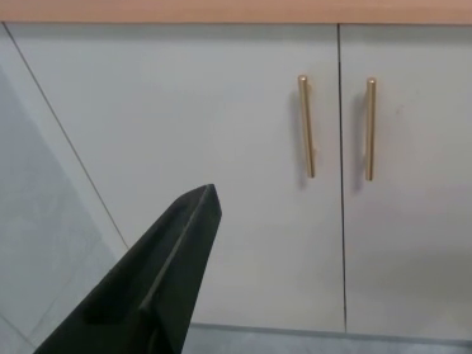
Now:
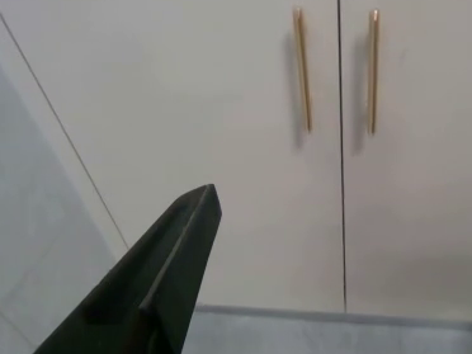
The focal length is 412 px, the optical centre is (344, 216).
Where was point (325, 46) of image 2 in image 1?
[327, 103]
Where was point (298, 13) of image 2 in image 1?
[303, 79]
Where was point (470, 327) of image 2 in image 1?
[464, 344]
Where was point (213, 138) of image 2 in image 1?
[223, 180]
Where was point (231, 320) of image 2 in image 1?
[237, 336]
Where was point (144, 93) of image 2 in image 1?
[159, 141]
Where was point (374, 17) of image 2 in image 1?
[372, 81]
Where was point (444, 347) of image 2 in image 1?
out of view
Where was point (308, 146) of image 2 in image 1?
[311, 187]
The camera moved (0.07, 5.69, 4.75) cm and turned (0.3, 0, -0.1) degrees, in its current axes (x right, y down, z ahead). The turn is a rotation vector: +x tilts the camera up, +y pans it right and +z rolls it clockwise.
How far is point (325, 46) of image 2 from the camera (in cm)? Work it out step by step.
Same point in image 1: (327, 103)
Lens distortion: small
Corrected for the turn = (327, 103) rotated by (-0.3, 0, 0.1) degrees = (327, 105)
Disparity in y = 105 − 46 = 59 px
Pixels from centre = 105 − 216 = -111 px
Depth = (focal length × move down − pixels from centre × move ahead) ÷ disparity = (412 × 5.69 − (-111) × 4.75) ÷ 59 = (2344.28 − (-527.25)) ÷ 59 = 2871.53 ÷ 59 = 48.7 cm
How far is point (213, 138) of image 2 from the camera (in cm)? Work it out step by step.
Same point in image 1: (223, 180)
Lens distortion: small
Corrected for the turn = (223, 180) rotated by (-0.3, 0, 0.1) degrees = (223, 182)
Disparity in y = 182 − 138 = 44 px
Pixels from centre = 182 − 216 = -34 px
Depth = (focal length × move down − pixels from centre × move ahead) ÷ disparity = (412 × 5.69 − (-34) × 4.75) ÷ 44 = (2344.28 − (-161.5)) ÷ 44 = 2505.78 ÷ 44 = 56.9 cm
